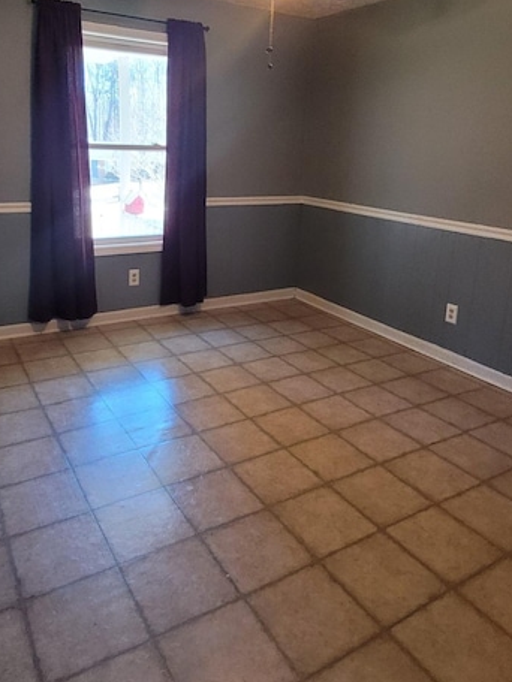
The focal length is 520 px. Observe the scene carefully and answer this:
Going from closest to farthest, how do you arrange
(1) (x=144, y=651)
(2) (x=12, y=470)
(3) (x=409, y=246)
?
(1) (x=144, y=651), (2) (x=12, y=470), (3) (x=409, y=246)

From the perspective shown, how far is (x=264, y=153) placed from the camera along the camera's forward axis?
4.10 metres

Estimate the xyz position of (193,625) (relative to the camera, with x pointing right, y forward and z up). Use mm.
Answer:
(-189, 1665, -803)

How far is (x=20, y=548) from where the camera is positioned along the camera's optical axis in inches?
74.1

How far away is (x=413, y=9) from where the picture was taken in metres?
3.13

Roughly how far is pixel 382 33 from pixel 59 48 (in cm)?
222

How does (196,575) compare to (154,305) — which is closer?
(196,575)

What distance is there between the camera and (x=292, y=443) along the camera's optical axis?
2.55m

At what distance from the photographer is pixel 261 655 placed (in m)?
1.60

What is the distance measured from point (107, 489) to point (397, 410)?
5.08 feet

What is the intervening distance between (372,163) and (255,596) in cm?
298

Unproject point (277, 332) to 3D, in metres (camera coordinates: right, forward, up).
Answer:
(0.15, 3.88, 0.10)

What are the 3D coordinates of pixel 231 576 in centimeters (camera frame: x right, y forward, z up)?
(-9, 183, -74)

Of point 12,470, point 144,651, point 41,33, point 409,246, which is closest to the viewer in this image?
point 144,651

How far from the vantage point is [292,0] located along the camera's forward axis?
11.1 ft

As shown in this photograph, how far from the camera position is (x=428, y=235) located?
3.42 meters

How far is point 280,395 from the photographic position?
2974mm

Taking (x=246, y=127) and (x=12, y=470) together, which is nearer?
(x=12, y=470)

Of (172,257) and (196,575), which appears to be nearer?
(196,575)

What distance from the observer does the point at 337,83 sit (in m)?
3.80

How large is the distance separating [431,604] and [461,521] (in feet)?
1.46

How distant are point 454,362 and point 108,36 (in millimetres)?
3156

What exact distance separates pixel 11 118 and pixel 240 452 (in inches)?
97.4
